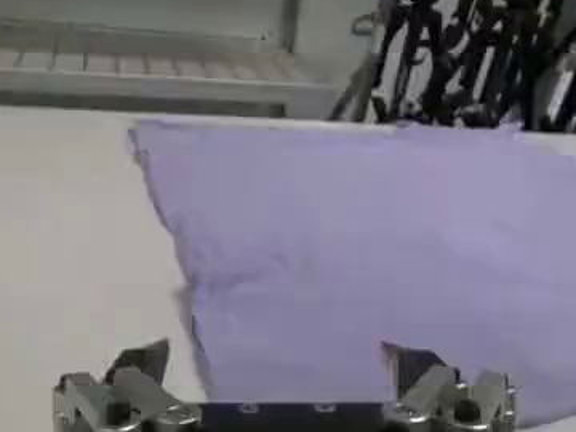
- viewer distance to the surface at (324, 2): 1.35 meters
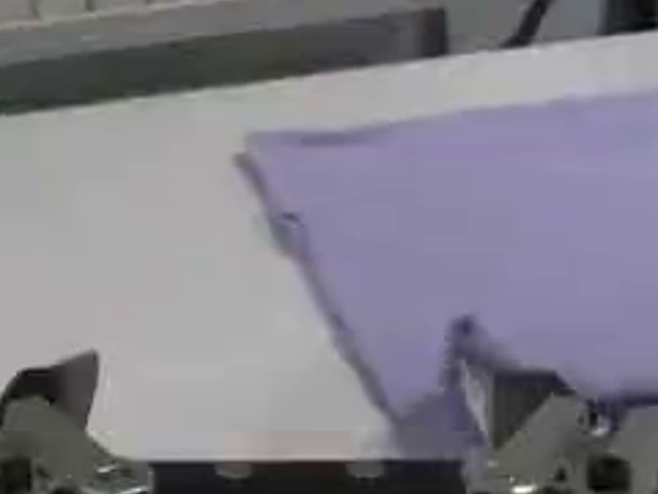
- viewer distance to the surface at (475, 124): 0.48 meters
